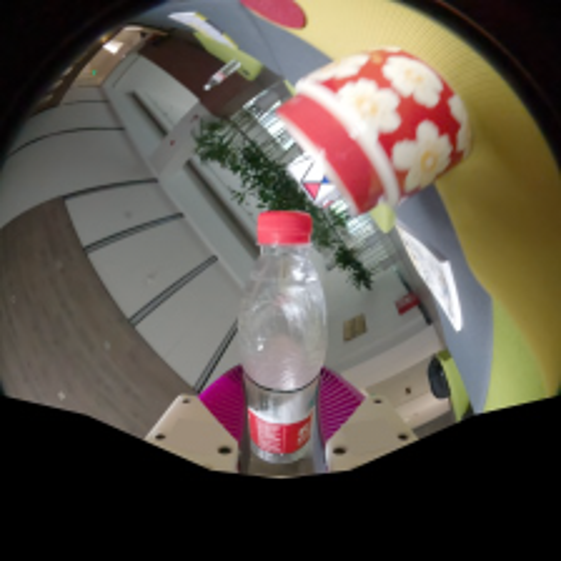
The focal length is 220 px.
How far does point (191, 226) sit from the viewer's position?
169.40 inches

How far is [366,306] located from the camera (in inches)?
235.86

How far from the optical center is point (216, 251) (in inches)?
176.58

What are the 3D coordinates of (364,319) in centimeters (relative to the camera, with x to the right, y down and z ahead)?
(227.4, 107.4, 560.4)

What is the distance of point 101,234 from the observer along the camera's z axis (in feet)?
7.589

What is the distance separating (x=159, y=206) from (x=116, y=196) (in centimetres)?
101.6

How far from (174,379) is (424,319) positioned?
15.986ft

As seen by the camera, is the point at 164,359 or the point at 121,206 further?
the point at 121,206

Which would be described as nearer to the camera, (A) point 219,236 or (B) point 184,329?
(B) point 184,329

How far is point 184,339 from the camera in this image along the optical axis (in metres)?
2.840

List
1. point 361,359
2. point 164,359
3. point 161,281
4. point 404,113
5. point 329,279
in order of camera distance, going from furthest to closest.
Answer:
point 329,279 > point 361,359 > point 161,281 > point 164,359 > point 404,113

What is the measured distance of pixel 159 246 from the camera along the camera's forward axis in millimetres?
3297

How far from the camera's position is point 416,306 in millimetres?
4496

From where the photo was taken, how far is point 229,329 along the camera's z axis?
12.237 ft

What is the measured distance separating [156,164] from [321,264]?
837.2 centimetres

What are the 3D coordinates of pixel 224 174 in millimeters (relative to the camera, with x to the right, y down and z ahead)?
(-1995, -3724, 6904)

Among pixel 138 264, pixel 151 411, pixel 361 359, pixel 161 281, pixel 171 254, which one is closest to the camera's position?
pixel 151 411

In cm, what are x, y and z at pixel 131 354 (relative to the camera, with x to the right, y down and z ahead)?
(-176.1, 88.0, 201.8)

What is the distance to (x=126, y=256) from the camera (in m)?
2.617

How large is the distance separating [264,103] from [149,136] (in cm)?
394.2

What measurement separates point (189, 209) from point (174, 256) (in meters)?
1.540

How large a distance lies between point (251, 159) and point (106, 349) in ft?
12.200

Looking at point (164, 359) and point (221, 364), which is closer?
point (164, 359)
